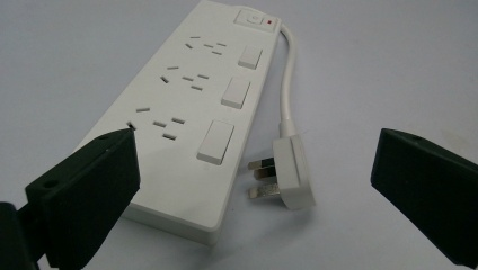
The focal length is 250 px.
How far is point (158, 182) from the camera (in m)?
0.12
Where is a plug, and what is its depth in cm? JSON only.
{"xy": [285, 165], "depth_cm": 13.0}
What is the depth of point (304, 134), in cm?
18.7
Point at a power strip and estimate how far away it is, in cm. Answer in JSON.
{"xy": [186, 104], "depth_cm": 15.9}
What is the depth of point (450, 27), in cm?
33.2
